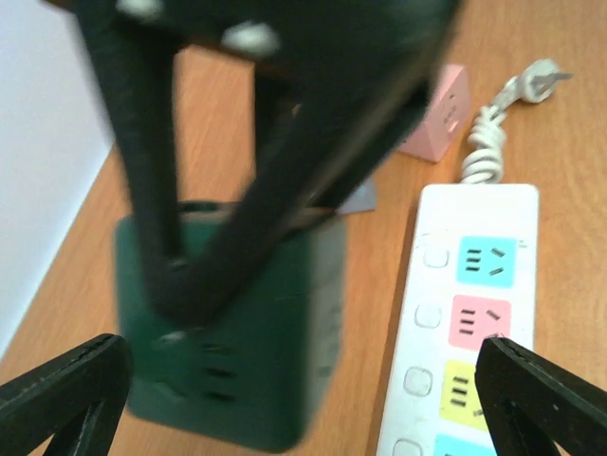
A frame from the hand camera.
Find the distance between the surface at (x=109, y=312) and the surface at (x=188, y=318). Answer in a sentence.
I get 0.404 metres.
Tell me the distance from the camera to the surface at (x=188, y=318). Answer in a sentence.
The depth is 0.083 metres.
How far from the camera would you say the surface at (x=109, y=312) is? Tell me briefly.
About 0.427 metres from the camera.
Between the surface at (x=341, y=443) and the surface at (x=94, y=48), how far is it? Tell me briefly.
Straight line: 0.277 metres.
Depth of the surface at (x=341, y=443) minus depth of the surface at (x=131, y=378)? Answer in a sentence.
The surface at (x=341, y=443) is 0.162 metres farther back.
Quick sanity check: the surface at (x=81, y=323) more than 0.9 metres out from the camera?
Nope
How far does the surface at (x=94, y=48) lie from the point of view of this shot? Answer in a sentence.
The camera is 0.065 metres from the surface at (x=94, y=48).
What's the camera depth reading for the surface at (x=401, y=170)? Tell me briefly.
0.339 metres.
